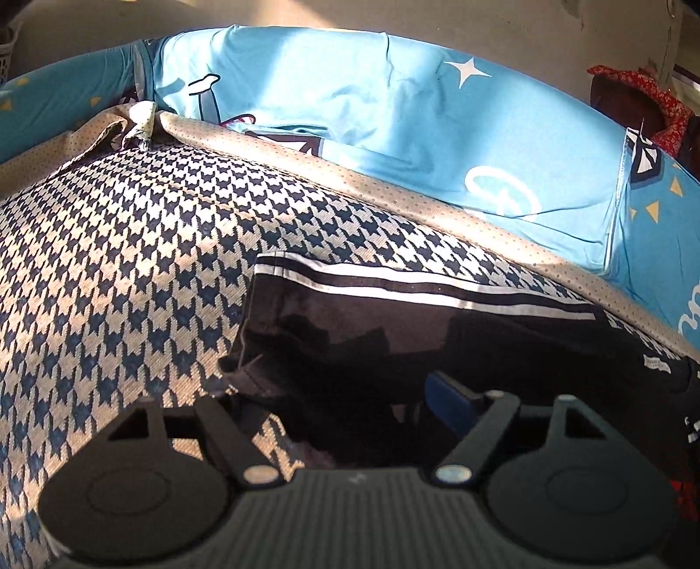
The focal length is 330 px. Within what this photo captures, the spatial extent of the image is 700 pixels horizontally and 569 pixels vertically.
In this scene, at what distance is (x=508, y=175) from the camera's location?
0.272 m

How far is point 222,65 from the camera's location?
329mm

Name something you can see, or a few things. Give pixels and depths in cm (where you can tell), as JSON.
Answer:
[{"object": "beige dotted band", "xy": [394, 193]}, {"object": "red patterned cloth", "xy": [677, 119]}, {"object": "houndstooth cover", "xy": [131, 263], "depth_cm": 19.8}]

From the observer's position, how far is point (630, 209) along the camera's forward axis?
0.753 feet

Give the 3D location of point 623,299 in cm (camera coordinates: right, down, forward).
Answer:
(27.1, -0.3, 24.9)

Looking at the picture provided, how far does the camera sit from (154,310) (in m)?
0.175

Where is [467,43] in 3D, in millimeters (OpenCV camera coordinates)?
(333, -780, 706)

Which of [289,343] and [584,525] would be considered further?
[289,343]

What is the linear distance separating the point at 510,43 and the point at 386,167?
0.969 m

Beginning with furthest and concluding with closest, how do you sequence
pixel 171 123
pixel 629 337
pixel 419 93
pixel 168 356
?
pixel 171 123 > pixel 419 93 > pixel 629 337 > pixel 168 356

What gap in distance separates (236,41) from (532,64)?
1.058m

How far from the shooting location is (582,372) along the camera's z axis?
0.179 metres

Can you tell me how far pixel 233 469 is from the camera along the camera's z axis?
0.201 ft

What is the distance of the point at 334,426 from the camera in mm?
143

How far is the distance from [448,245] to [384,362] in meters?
0.138

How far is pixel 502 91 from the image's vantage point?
246 mm

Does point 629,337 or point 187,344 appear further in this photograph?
point 629,337

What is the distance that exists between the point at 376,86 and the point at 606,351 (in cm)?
32.2
